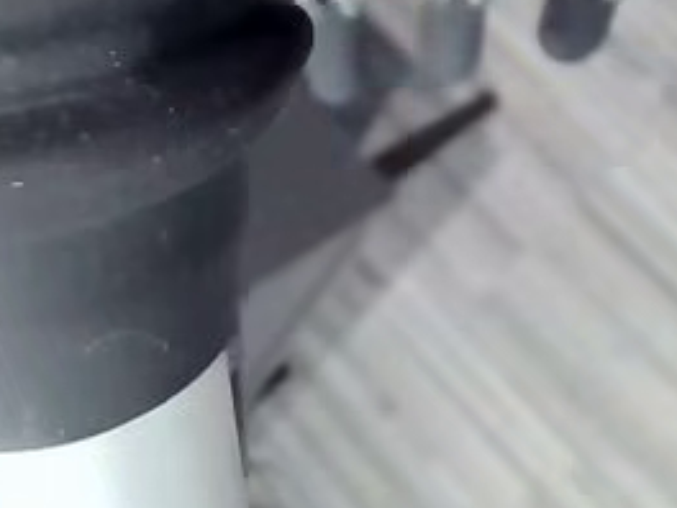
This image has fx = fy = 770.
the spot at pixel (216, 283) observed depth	3 inches
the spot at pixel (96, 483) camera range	3 inches
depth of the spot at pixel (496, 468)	45 inches
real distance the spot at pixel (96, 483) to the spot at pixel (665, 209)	30 inches
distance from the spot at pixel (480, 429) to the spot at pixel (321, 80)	41 inches
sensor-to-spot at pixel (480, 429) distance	45 inches
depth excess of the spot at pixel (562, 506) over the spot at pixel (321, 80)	36 inches
